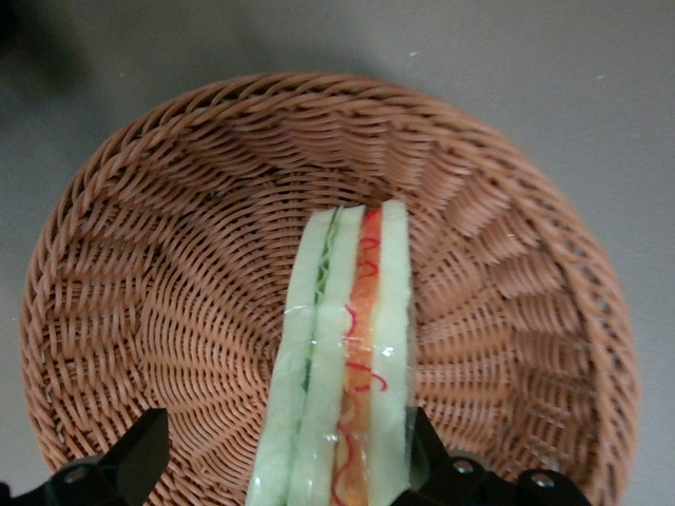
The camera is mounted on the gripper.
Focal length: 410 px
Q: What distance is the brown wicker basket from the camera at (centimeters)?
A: around 23.3 cm
